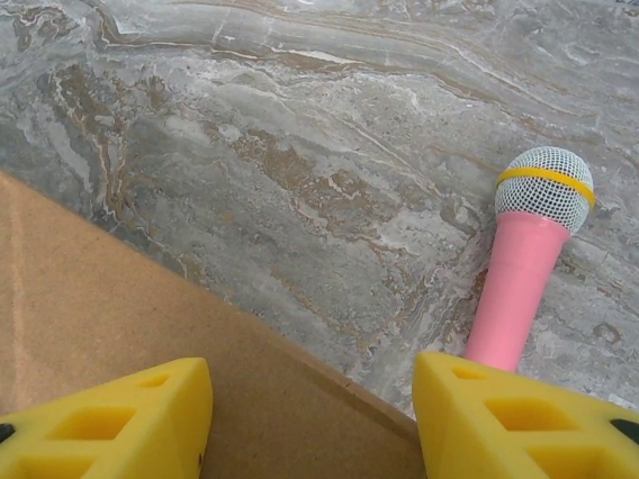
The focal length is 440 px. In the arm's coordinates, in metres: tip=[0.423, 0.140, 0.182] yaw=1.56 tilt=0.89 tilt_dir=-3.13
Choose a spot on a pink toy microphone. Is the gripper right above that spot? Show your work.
Pink toy microphone: at (523, 265)
Going straight down, the gripper lands at: (310, 376)
Offset right in the picture ≈ 0.112 m
Offset up in the picture ≈ 0.063 m
Picture right, in the arm's axes = (cos(yaw), sin(yaw)) = (cos(1.56), sin(1.56)) = (0.011, 1.000)
Picture up, in the arm's axes = (-sin(yaw), cos(yaw)) = (-1.000, 0.011)
Move = offset right × picture right + offset up × picture up = 0.112 × (0.011, 1.000) + 0.063 × (-1.000, 0.011) = (-0.062, 0.113) m
New position = tip + move = (0.423, 0.140) + (-0.062, 0.113) = (0.361, 0.253) m
Distance to move = √((-0.062)² + 0.113²) = 0.129 m
Lined up (within 0.02 m)? 0.129 ≥ 0.02, so no
